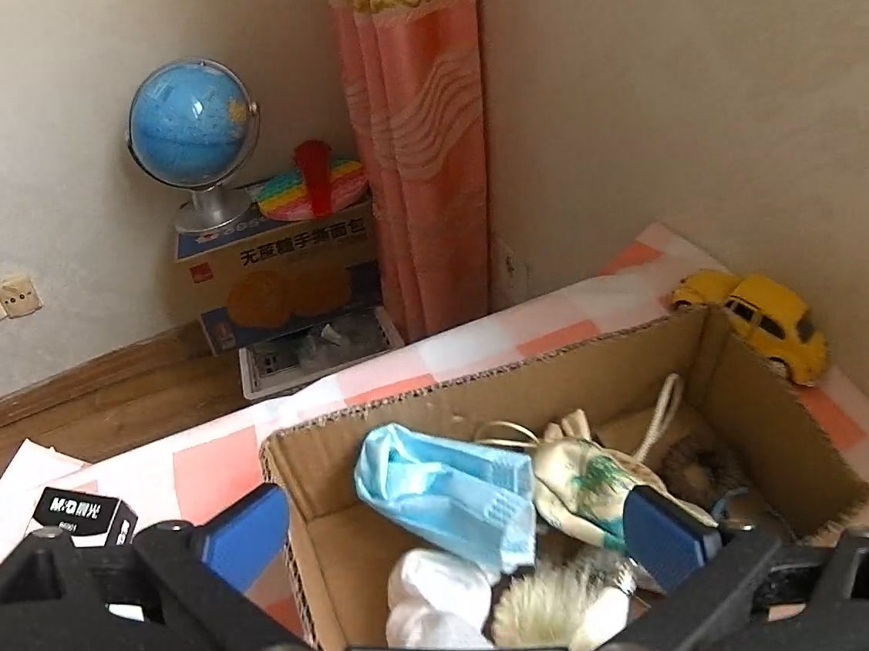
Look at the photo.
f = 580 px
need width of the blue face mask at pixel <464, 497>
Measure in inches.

1.6 inches

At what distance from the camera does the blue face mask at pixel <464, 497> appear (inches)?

8.3 inches

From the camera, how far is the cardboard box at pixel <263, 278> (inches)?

35.5 inches

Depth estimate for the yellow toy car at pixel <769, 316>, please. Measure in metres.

0.316 metres

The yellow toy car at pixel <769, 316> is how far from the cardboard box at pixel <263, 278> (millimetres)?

782 millimetres

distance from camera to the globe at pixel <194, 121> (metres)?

0.735 metres

